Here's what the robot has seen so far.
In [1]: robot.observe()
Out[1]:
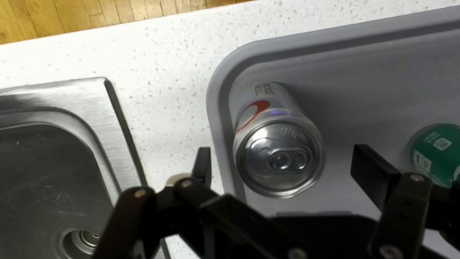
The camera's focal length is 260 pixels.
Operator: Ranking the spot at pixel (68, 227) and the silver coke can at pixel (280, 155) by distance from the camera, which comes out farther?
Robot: The spot at pixel (68, 227)
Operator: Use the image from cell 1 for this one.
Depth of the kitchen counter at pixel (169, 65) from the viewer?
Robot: Approx. 24.6 centimetres
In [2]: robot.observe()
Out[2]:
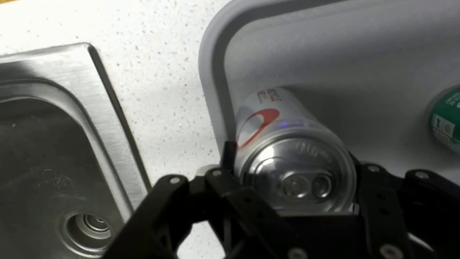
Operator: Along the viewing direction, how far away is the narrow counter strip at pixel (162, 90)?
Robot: Approx. 24.4 centimetres
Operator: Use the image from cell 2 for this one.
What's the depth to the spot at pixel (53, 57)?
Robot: Approx. 23.3 centimetres
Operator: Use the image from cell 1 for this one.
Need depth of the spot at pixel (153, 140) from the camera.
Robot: Approx. 27.4 centimetres
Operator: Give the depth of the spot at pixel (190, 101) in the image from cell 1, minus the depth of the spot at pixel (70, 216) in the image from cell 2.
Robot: -22.7 centimetres
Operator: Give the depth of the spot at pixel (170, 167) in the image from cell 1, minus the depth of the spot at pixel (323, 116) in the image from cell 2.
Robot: 4.0 centimetres
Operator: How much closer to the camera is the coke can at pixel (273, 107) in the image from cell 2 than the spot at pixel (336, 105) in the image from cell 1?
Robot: 9.1 centimetres
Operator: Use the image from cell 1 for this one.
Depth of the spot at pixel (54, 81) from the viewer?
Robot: Approx. 25.4 centimetres
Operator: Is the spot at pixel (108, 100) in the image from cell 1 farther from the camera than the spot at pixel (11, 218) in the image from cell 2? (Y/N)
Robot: N
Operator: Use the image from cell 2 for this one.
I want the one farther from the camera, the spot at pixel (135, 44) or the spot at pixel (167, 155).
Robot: The spot at pixel (167, 155)
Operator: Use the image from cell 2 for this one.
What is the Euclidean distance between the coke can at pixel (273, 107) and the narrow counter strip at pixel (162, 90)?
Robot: Approx. 12.4 centimetres
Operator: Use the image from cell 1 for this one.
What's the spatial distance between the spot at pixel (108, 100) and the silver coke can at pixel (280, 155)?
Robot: Approx. 18.4 centimetres
